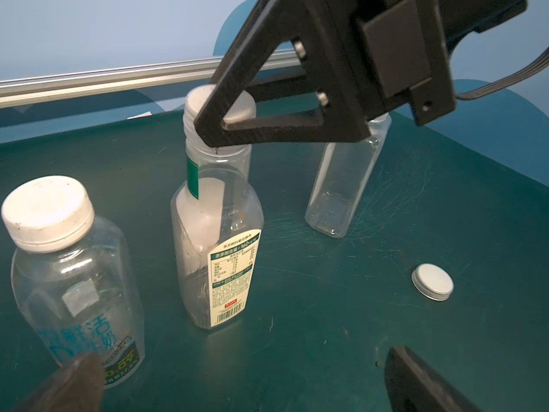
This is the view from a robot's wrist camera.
**Question:** Where should a robot be, left or right of the white cap at 48,212, to pull it away from the side edge of the picture it's nearest?
**Answer:** right

**Question:** Trimming the image from the bottom edge upward, which of the white cap at 48,212 or the round bottle at 76,293 stays visible longer?
**Answer:** the white cap

**Question:** Is the right half of the image free of the white cap at 48,212?
**Answer:** yes

